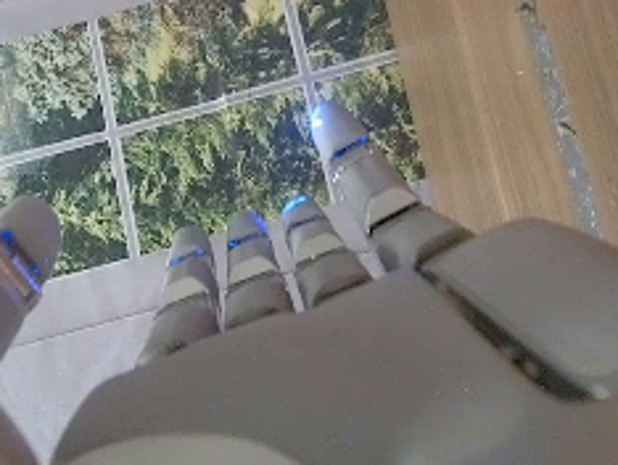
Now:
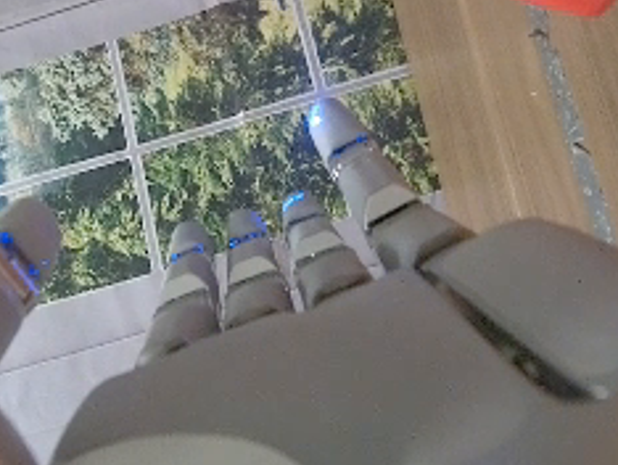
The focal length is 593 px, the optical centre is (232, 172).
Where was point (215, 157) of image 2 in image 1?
[196, 140]
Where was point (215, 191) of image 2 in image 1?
[195, 176]
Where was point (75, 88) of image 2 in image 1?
[53, 67]
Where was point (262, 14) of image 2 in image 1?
out of view
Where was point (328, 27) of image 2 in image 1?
[315, 10]
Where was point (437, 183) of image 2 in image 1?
[422, 171]
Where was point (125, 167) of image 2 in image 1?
[103, 149]
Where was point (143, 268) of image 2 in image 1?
[120, 252]
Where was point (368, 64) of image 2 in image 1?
[354, 48]
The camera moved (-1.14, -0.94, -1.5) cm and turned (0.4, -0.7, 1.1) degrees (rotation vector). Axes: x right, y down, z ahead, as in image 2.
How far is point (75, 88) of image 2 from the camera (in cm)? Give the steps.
In image 1: (53, 67)
Lens distortion: small, but non-square pixels can throw off triangulation
Depth by eye ≈ 61.5 cm
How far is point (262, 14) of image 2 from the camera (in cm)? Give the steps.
In image 1: out of view, so can't triangulate
Depth by eye ≈ 60.8 cm
